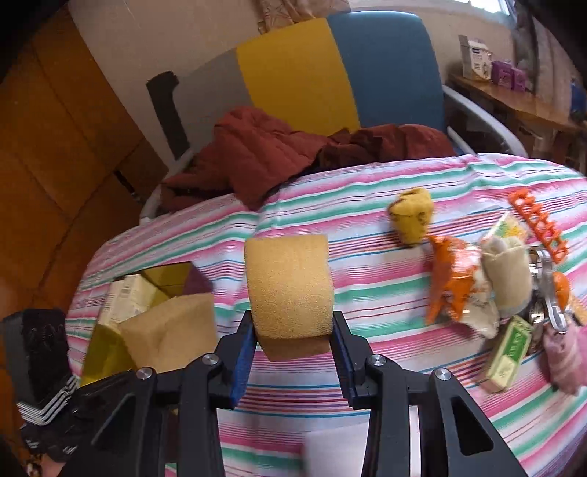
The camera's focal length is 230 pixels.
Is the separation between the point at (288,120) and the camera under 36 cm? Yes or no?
No.

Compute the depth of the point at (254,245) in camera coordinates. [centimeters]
About 11.4 cm.

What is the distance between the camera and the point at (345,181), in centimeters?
About 35.6 cm.

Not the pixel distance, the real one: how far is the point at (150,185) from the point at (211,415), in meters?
About 1.506 m.

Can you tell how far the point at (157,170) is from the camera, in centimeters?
About 122.3 cm.

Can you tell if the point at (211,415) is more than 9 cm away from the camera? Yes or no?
No.

